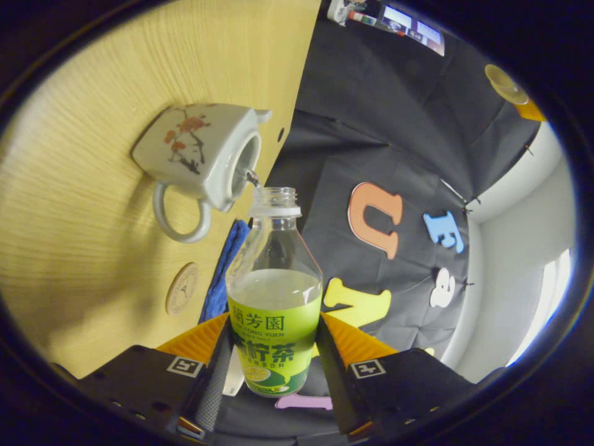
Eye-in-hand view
- For this image, is the point at (338, 342) less than 0.2 m away from the camera? (Y/N)
- Y
- Give me the range from the camera to the point at (440, 231). Answer in metres. Reply in plain English.
- The estimated depth of the point at (440, 231) from the camera is 0.979 m.
- Along the optical axis, what's the offset from the point at (303, 279) to the point at (422, 290)? Answer in metres. Reply in plain English.
- From the viewpoint, the point at (422, 290) is farther than the point at (303, 279) by approximately 0.695 m.
- The point at (348, 103) is how far from the camera? Answer in metres. Reply in plain English.
- Looking through the camera, the point at (348, 103) is about 0.790 m away.
- Estimate the distance between the camera and the point at (283, 194). Answer in metres. Reply in plain English.
- The camera is separated from the point at (283, 194) by 0.110 m.
